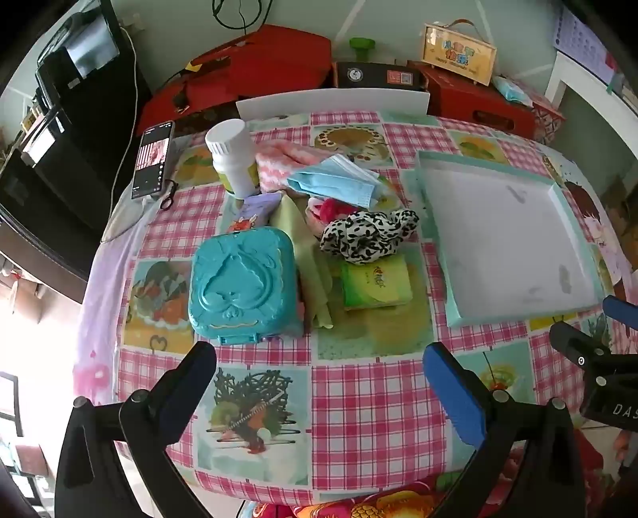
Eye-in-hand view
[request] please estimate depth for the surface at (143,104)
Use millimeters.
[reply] That's 418 millimeters.
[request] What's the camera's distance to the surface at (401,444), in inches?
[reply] The camera is 6.7 inches from the surface at (401,444).
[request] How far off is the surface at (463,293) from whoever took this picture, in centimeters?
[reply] About 22.2 centimeters.
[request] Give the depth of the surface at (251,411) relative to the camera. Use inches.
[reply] Its depth is about 7.7 inches.
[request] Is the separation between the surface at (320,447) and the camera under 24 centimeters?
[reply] yep
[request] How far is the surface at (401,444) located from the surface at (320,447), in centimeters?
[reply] About 7.2 centimeters, straight-line.
